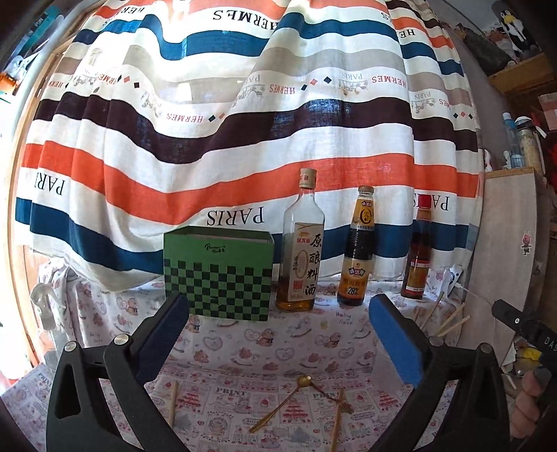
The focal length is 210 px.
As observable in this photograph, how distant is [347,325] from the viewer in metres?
0.369

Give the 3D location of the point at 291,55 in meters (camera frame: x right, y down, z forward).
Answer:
(0.030, -0.383, 0.346)

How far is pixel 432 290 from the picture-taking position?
1.541 feet

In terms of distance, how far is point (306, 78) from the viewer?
1.253ft

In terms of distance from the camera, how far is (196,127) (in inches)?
15.90

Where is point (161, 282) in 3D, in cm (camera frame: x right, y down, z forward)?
(-25.1, 11.0, 40.8)

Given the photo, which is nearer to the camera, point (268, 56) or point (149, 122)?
point (268, 56)

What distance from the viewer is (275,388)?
32.5 cm

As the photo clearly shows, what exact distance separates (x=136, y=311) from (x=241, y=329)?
0.212 m

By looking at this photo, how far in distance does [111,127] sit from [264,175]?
0.336 metres

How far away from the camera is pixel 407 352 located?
0.063 metres

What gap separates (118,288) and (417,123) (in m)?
0.800

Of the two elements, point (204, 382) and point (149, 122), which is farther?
point (149, 122)

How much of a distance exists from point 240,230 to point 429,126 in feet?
1.763

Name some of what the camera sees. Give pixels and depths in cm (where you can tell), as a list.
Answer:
- green checked box [219,275]: 31.4 cm
- striped curtain [244,139]: 36.1 cm
- worktop [296,348]: 35.9 cm
- single chopstick [173,403]
- rice wine bottle [301,247]: 35.9 cm

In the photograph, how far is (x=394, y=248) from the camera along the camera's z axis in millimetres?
375

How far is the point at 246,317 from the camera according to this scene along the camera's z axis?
328 millimetres
